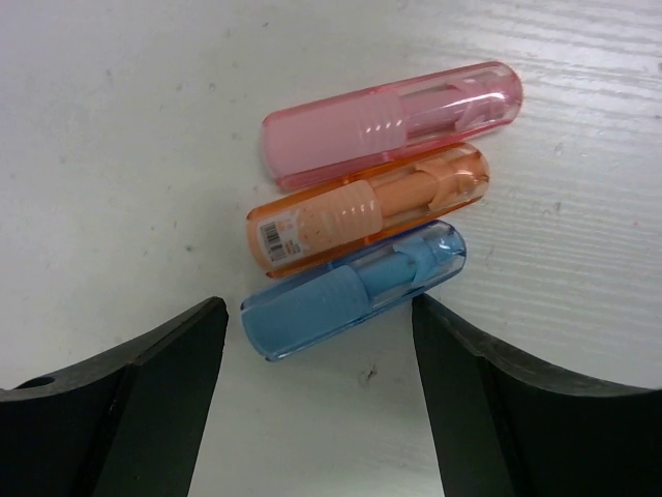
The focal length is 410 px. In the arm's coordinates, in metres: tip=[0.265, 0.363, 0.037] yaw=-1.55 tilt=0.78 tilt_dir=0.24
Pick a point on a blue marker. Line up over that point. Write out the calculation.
Blue marker: pixel (321, 302)
Going straight down, the gripper lands at: (318, 304)
Error right in the image: about 0.004 m
Error up in the image: about 0.004 m
Image right, in the arm's axes = (cos(yaw), sin(yaw)) = (cos(-1.55), sin(-1.55)) = (0.021, -1.000)
Image up, in the arm's axes = (-sin(yaw), cos(yaw)) = (1.000, 0.021)
Move = error right * image right + error up * image up = 0.004 * (0.021, -1.000) + 0.004 * (1.000, 0.021) = (0.004, -0.004) m
Target = tip + move = (0.265, 0.363) + (0.004, -0.004) = (0.269, 0.359) m
Distance to move = sqrt(0.004^2 + (-0.004)^2) = 0.006 m
Already lined up (within 0.02 m)? 0.006 < 0.02, so yes
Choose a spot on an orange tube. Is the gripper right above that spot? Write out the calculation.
Orange tube: pixel (308, 228)
Going straight down, the gripper lands at: (318, 304)
Error right in the image: about -0.001 m
Error up in the image: about 0.028 m
Image right, in the arm's axes = (cos(yaw), sin(yaw)) = (cos(-1.55), sin(-1.55)) = (0.021, -1.000)
Image up, in the arm's axes = (-sin(yaw), cos(yaw)) = (1.000, 0.021)
Move = error right * image right + error up * image up = -0.001 * (0.021, -1.000) + 0.028 * (1.000, 0.021) = (0.028, 0.002) m
Target = tip + move = (0.265, 0.363) + (0.028, 0.002) = (0.293, 0.365) m
Distance to move = sqrt(0.028^2 + 0.002^2) = 0.028 m
Lined up (within 0.02 m)? 0.028 >= 0.02, so no
